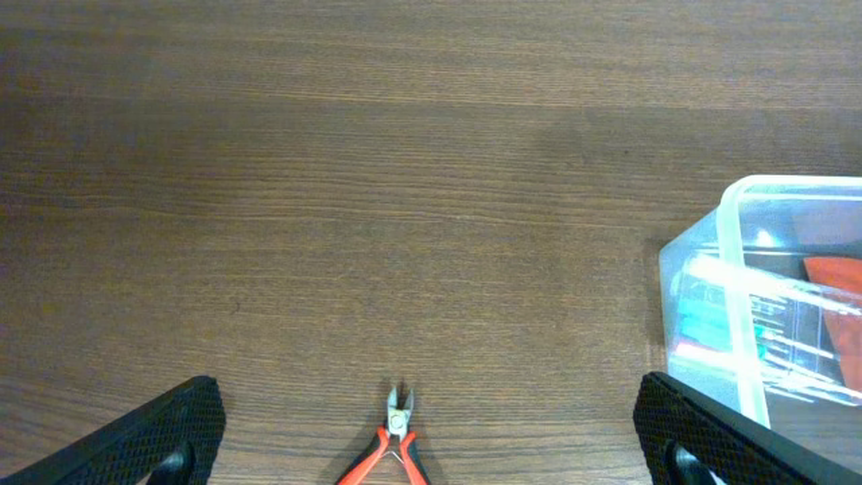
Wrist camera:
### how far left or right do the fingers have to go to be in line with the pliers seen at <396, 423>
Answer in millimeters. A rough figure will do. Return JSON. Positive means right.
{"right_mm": -22}

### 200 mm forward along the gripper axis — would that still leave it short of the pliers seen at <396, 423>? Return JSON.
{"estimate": false}

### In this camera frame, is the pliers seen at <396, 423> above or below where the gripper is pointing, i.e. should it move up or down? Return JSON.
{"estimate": "down"}

